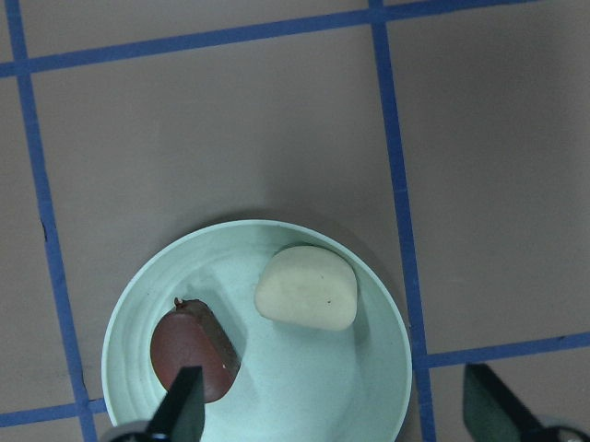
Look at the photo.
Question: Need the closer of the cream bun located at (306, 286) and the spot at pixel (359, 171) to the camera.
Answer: the cream bun located at (306, 286)

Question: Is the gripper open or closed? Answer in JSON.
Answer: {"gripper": "open"}

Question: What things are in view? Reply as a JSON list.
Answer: ["round pale green plate", "cream-coloured rounded object", "dark reddish-brown object with a small stem-like tip", "grey surface with blue lines", "dark gripper fingers"]

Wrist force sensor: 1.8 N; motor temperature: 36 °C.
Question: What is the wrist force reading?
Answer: The wrist force reading is 1.8 N.

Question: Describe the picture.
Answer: A pale green plate holding a cream-coloured rounded object and a dark reddish-brown object sits on a grey surface with blue lines, with dark gripper fingers at the bottom edge.

